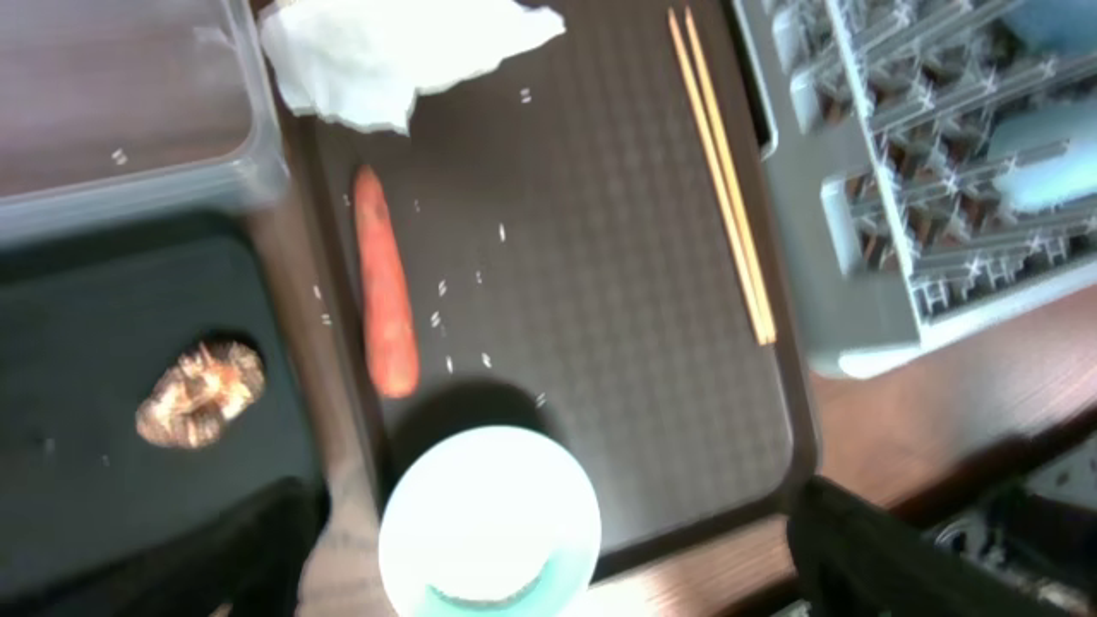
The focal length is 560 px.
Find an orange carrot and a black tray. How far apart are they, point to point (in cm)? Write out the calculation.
Orange carrot: pixel (389, 331), depth ≈ 31.4 cm
Black tray: pixel (551, 156), depth ≈ 36.6 cm
Gap across the image ≈ 14.5 cm
Depth gap = 36.6 - 31.4 = 5.2 cm
Distance = √(gap across the image² + depth gap²) = √(14.5² + 5.2²) = 15.4 cm
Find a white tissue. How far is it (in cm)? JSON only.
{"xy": [364, 53], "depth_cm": 30.8}
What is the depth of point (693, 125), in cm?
39.2
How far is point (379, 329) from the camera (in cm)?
31.3
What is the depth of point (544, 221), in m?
0.363
